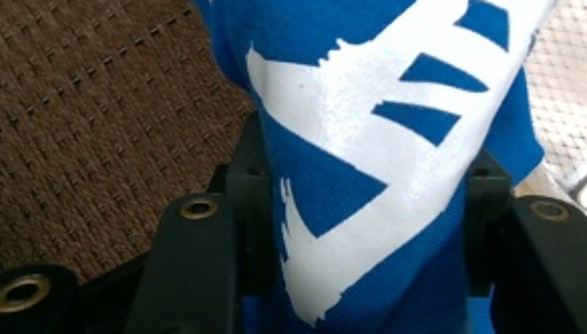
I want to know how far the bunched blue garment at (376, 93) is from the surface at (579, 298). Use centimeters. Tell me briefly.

Somewhere around 3.8 cm.

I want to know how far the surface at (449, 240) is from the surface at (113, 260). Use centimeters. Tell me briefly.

Somewhere around 25.6 cm.

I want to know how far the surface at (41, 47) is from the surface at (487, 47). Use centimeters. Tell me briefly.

Somewhere around 30.1 cm.

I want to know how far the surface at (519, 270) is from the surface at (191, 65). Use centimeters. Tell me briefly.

Somewhere around 25.3 cm.

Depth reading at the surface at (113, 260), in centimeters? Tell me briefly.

The surface at (113, 260) sits about 28.5 cm away.

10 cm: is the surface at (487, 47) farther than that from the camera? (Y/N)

N

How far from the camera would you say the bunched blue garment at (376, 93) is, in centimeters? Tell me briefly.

Around 6.4 cm.

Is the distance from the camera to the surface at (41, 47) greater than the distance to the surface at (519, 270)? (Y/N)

Y

